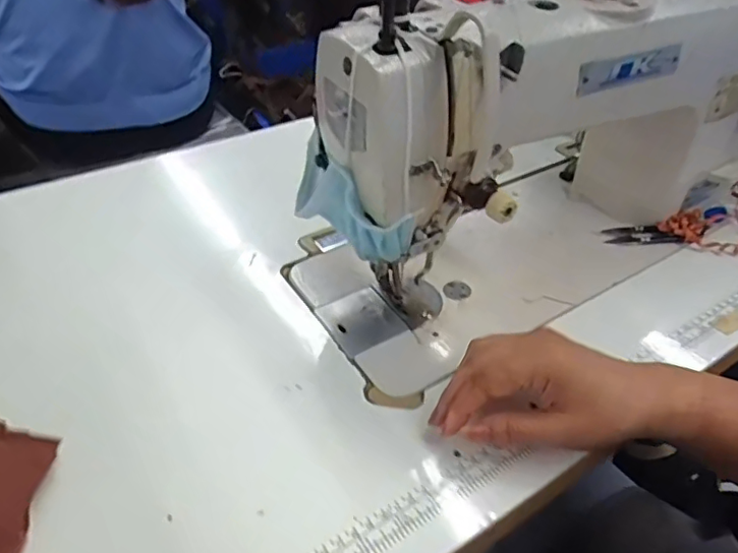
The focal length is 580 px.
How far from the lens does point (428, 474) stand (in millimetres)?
369

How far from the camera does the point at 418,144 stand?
350 millimetres

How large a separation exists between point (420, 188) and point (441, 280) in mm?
153

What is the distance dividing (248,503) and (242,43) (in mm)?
1636

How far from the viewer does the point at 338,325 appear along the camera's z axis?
474 millimetres

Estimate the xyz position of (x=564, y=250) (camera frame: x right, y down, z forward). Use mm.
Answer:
(192, -25, 554)

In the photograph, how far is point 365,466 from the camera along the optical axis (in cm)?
37.9

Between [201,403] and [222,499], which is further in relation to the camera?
[201,403]

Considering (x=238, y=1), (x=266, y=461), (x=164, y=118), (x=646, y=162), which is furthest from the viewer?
(x=238, y=1)

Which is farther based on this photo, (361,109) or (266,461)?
(266,461)

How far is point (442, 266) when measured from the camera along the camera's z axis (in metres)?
0.518

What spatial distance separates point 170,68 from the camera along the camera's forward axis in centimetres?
109.6

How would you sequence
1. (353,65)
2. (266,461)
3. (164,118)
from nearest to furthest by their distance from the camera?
(353,65)
(266,461)
(164,118)

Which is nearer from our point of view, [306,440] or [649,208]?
[306,440]

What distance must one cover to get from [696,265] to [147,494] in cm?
48.7

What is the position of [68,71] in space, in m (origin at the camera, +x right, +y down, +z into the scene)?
(-0.482, -0.332, 1.033)

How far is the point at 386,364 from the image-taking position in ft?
1.454

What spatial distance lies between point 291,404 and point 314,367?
0.117 ft

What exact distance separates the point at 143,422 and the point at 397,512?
7.06 inches

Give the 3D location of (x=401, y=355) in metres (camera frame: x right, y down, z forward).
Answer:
(0.026, 0.062, 0.451)

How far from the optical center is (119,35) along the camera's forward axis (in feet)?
3.312

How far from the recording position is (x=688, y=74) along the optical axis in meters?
0.442

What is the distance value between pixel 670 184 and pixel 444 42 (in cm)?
32.2
